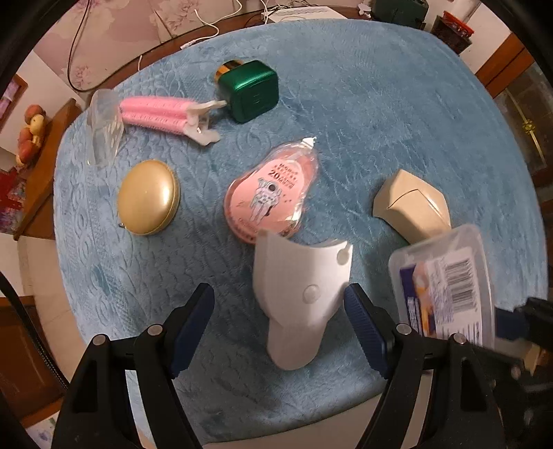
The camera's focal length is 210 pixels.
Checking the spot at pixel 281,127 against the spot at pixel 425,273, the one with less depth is the spot at pixel 425,273.
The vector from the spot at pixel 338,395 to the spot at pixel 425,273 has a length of 11.4 centimeters.
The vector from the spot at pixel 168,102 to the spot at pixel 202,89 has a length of 4.4 centimeters.
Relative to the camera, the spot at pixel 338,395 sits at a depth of 12.0 centimeters.
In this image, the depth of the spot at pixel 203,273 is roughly 13.1 centimeters.
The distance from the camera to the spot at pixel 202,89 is 14.8 centimeters.
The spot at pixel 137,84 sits 15.1 centimeters from the camera.
